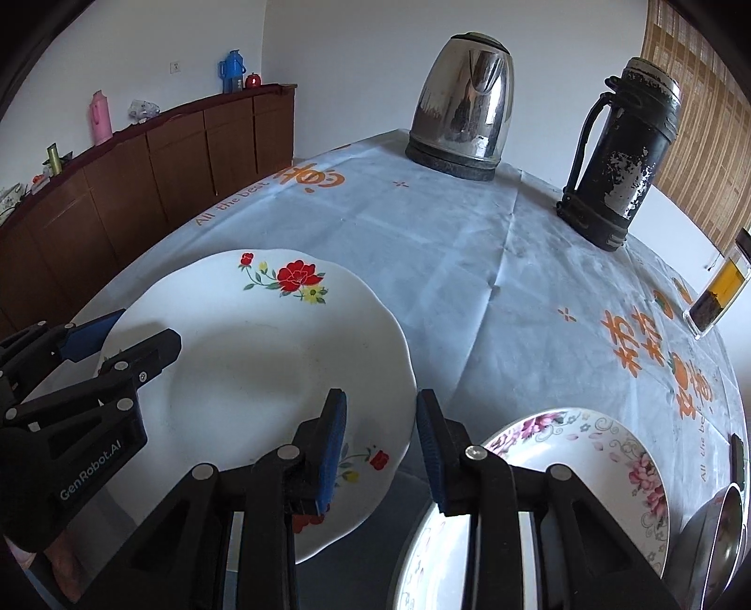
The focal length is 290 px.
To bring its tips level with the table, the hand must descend 0.9 inches.
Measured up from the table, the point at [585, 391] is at 0.0 inches.
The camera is 5.8 inches above the table.
